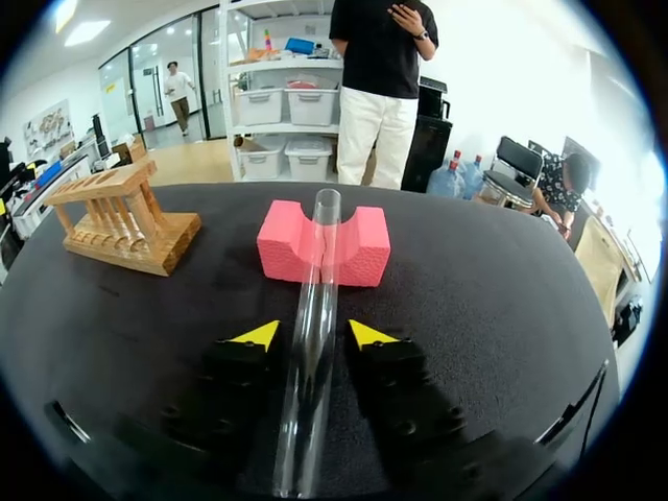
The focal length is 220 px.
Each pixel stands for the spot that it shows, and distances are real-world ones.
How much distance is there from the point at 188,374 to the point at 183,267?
3.49 inches

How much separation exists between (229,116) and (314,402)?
1490mm

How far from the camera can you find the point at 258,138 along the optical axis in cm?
142.9

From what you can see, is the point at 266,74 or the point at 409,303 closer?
the point at 409,303

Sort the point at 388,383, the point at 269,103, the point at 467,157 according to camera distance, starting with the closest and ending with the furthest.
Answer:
1. the point at 388,383
2. the point at 269,103
3. the point at 467,157

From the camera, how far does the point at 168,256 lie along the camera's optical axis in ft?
0.474

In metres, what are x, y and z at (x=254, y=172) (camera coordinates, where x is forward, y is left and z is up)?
(1.458, 0.470, 0.500)

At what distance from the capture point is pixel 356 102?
80.5 cm

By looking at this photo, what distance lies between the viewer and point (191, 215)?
0.181m

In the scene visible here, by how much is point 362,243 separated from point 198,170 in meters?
2.461

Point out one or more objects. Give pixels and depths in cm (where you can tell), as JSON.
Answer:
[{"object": "clear test tube", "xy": [301, 419]}, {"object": "dark desk", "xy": [501, 314], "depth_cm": 12.8}, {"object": "pink foam block", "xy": [283, 245], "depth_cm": 13.1}]

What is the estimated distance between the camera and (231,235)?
185mm

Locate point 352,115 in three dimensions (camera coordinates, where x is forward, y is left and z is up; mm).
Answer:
(852, -139, 566)

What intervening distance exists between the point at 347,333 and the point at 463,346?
0.277ft

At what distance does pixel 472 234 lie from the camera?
0.664 feet

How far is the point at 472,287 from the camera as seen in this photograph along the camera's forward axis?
0.491 feet

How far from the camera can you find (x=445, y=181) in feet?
4.037

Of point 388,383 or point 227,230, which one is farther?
point 227,230
